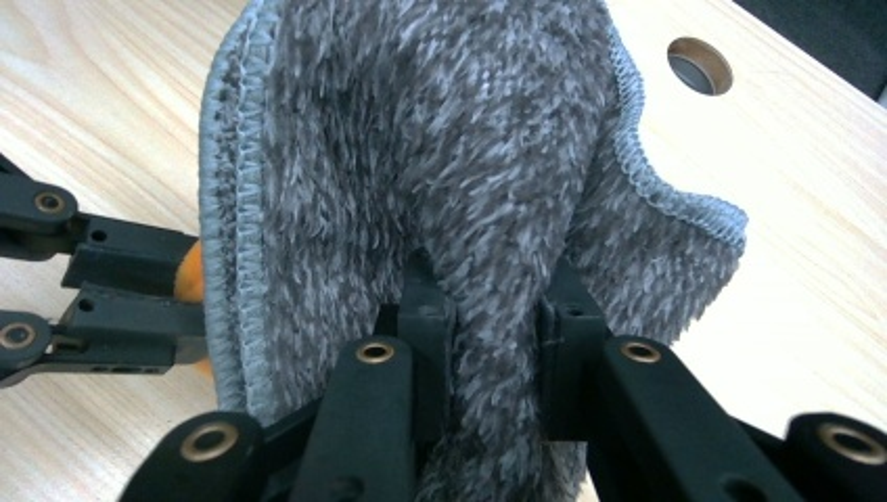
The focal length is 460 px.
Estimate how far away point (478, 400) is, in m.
0.079
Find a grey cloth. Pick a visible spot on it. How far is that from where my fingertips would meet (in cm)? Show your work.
Where the fingertips would meet: pixel (478, 277), depth ~ 11.2 cm
Grey cloth: pixel (438, 178), depth ~ 8.1 cm
Ahead = object depth - fingertip depth = 8.1 - 11.2 = -3.1 cm
Right of the fingertips ~ -1.0 cm
Down from the fingertips ~ -1.9 cm
Straight-line distance = sqrt(ahead**2 + right**2 + down**2) = sqrt((-3.1)**2 + (-1.0)**2 + (-1.9)**2) = 3.8 cm
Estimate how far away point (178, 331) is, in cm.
10.7
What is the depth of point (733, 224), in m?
0.097
